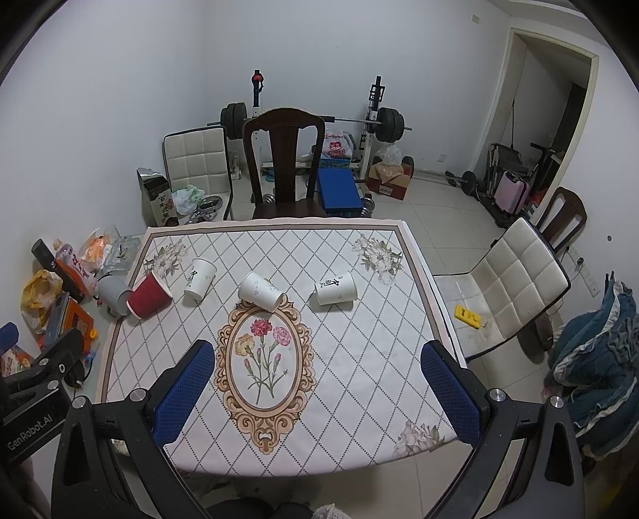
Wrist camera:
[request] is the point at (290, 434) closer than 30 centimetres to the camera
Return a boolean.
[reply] False
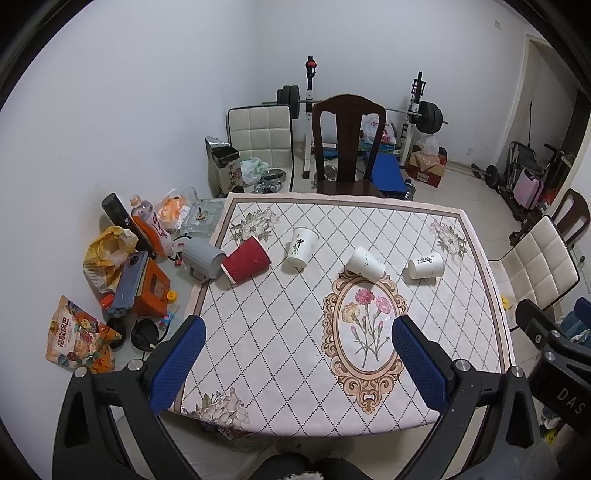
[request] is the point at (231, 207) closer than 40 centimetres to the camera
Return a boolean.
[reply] False
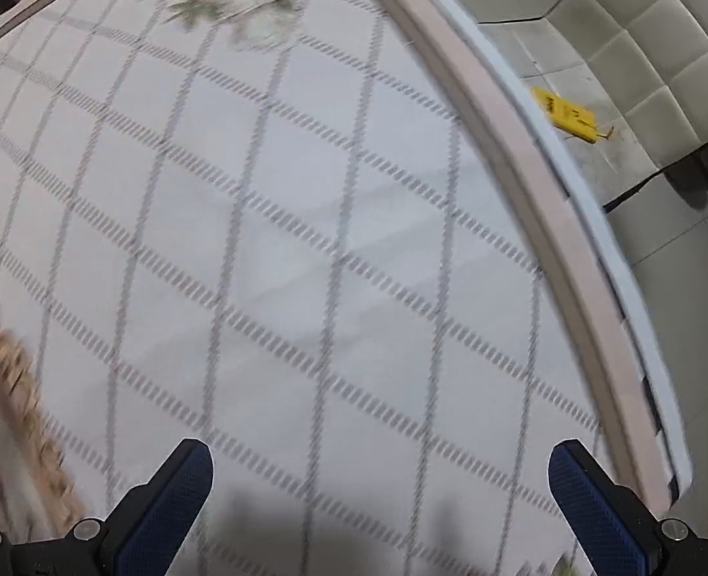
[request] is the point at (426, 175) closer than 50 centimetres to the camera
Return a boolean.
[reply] True
